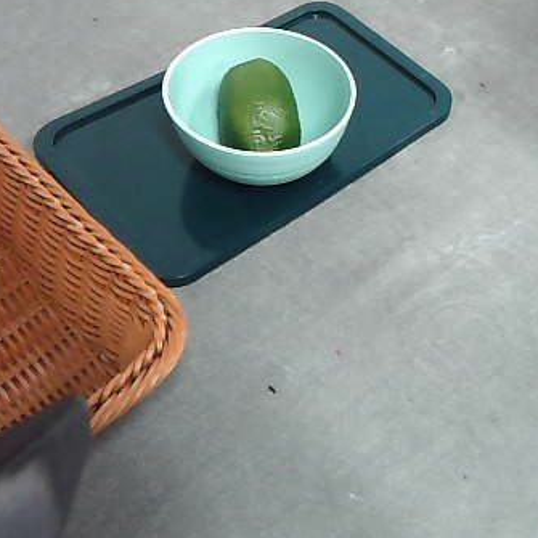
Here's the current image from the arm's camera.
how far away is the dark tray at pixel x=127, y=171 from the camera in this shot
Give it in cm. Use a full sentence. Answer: The dark tray at pixel x=127, y=171 lies at roughly 48.1 centimeters from the camera.
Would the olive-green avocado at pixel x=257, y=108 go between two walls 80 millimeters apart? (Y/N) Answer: Y.
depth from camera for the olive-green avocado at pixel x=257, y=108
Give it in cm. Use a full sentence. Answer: The olive-green avocado at pixel x=257, y=108 sits 46.0 centimeters from the camera.
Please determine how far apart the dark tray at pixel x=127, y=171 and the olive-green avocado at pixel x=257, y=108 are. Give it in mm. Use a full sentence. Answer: In the real scene, the dark tray at pixel x=127, y=171 and the olive-green avocado at pixel x=257, y=108 are separated by 99 millimeters, point to point.
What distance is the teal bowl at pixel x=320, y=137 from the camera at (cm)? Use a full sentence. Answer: In camera coordinates, the teal bowl at pixel x=320, y=137 has a depth of 44.6 centimeters.
